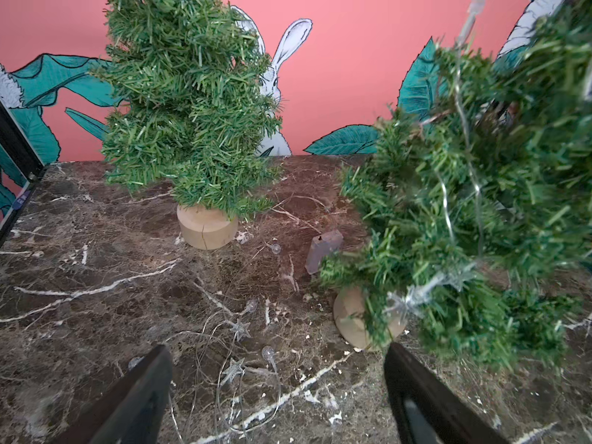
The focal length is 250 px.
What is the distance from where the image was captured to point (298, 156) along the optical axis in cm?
67.2

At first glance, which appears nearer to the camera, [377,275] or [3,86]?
[377,275]

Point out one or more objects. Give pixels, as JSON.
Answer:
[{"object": "wire", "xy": [426, 292]}, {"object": "string light", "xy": [238, 369]}, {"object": "small battery box", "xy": [324, 250]}]

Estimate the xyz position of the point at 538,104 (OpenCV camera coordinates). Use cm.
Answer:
(13.9, -6.4, 15.5)

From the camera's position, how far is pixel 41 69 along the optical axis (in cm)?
41.2

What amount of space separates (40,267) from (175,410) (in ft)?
1.013

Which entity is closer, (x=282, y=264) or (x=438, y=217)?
(x=438, y=217)

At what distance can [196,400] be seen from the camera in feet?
0.999

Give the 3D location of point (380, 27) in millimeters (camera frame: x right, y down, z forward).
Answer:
(181, -394, 544)

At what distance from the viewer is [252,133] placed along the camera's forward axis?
29.7 centimetres

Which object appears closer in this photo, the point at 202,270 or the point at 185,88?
the point at 185,88

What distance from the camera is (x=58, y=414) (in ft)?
0.883

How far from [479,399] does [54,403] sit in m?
0.545

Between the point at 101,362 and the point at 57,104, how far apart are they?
1.564ft

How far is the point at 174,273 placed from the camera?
1.314 ft

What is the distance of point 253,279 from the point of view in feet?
1.382

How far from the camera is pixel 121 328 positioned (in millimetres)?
335

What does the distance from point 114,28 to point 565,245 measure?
16.42 inches
